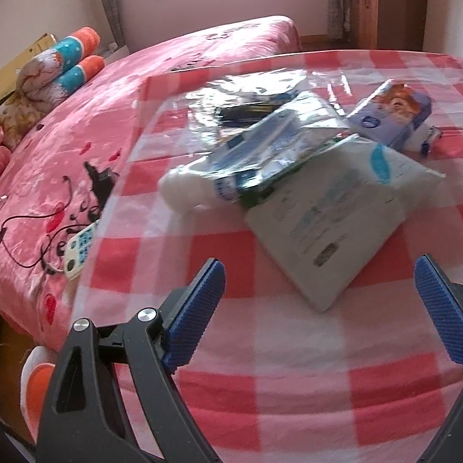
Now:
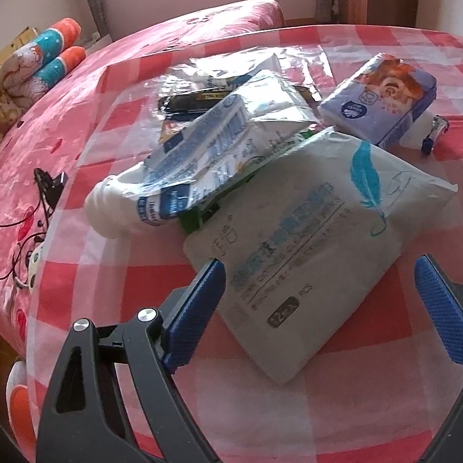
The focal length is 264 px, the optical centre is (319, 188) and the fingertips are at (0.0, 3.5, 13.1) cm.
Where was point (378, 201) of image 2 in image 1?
[390, 180]
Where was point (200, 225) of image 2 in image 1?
[260, 201]
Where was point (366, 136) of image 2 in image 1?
[380, 140]
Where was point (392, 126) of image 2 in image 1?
[398, 133]
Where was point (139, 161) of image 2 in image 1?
[201, 156]
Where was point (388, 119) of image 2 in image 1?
[395, 128]
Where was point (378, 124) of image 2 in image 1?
[388, 132]
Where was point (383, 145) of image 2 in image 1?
[392, 147]
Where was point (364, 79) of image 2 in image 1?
[378, 99]
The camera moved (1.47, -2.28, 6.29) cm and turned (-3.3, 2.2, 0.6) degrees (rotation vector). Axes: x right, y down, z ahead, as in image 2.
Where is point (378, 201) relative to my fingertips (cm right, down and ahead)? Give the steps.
Same point in image 1: (390, 180)
Lens distortion: small
Without the rotation = (390, 180) rotated by (3.3, -2.2, -0.6) degrees = (379, 164)
Disparity in y = 164 - 201 = -37 px
Pixels from centre = 164 - 188 = -24 px
Depth = (focal length * move down - pixels from centre * move ahead) / disparity = (264 * (-2.28) - (-24) * 6.29) / (-37) = (-601.92 - (-150.96)) / (-37) = -450.96 / (-37) = 12.2 cm
Right of the camera = (x - centre x) * depth / focal length = (378 - 319) * 12.2 / 264 = 2.7 cm
Down from the camera = (y - centre y) * depth / focal length = (201 - 188) * 12.2 / 264 = 0.6 cm
Offset = (right, down, depth) - fingertips = (2.7, 0.6, 12.2) - (0.0, 3.5, 13.1) = (2.7, -2.9, -0.9) cm
If I closed now, would that point be between the fingertips? no
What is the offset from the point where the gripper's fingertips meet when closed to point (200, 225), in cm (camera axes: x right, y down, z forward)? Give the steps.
Same point in image 1: (260, 201)
Lens distortion: too large to triangulate
Depth: about 14.1 cm
Right of the camera: about -6.9 cm
Down from the camera: about 2.1 cm
Offset = (right, down, depth) - fingertips = (-6.9, 2.1, 14.1) - (0.0, 3.5, 13.1) = (-6.9, -1.4, 1.0) cm
If I closed now, would that point be between the fingertips? no
